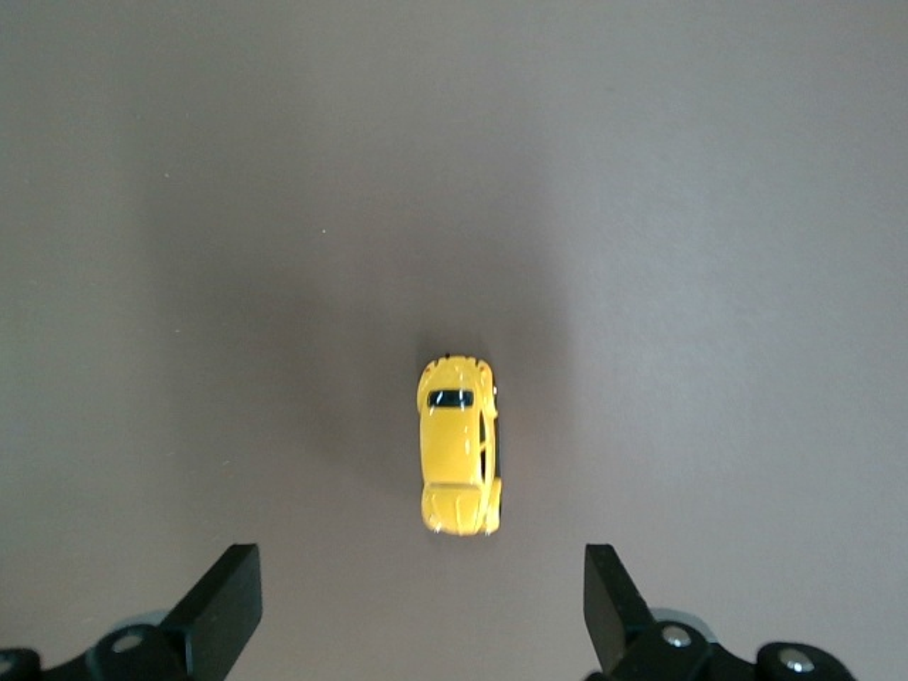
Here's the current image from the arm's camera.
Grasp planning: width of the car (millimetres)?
45 mm
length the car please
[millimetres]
103 mm
